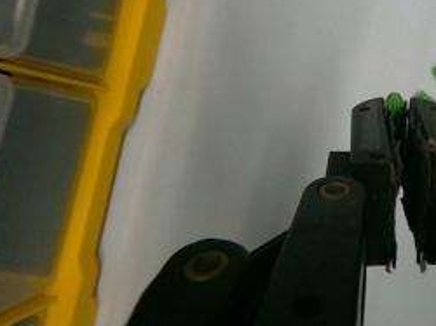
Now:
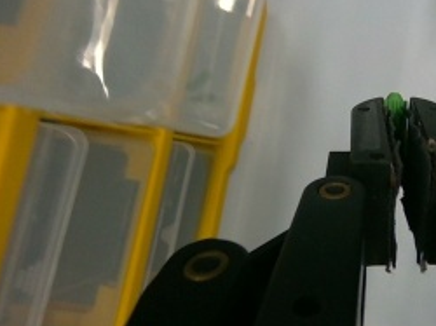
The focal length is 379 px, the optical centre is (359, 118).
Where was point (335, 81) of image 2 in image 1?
[280, 9]
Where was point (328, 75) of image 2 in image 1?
[271, 1]
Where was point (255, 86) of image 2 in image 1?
[167, 12]
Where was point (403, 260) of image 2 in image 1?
hidden
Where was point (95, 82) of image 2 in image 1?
out of view
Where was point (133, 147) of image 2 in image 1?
out of view
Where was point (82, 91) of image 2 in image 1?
out of view
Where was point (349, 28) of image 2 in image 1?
out of view
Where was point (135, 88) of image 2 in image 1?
out of view
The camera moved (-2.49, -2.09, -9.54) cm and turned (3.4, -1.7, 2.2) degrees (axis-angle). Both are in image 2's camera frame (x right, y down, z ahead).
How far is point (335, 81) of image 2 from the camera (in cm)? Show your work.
Same point in image 1: (280, 9)
Lens distortion: small
Corrected for the turn = (280, 9) rotated by (-3.4, 1.7, -2.2) degrees = (289, 36)
Shift in x = 289 − 335 = -46 px
Pixels from centre = 289 − 359 = -70 px
Depth = (focal length × move right − pixels from centre × move ahead) ÷ shift = (379 × (-2.49) − (-70) × (-9.54)) ÷ (-46) = (-943.71 − 667.8) ÷ (-46) = -1611.51 ÷ (-46) = 35.0 cm
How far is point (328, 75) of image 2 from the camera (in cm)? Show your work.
Same point in image 1: (271, 1)
Lens distortion: small
Corrected for the turn = (271, 1) rotated by (-3.4, 1.7, -2.2) degrees = (280, 29)
Shift in x = 280 − 328 = -48 px
Pixels from centre = 280 − 359 = -79 px
Depth = (focal length × move right − pixels from centre × move ahead) ÷ shift = (379 × (-2.49) − (-79) × (-9.54)) ÷ (-48) = (-943.71 − 753.66) ÷ (-48) = -1697.37 ÷ (-48) = 35.4 cm
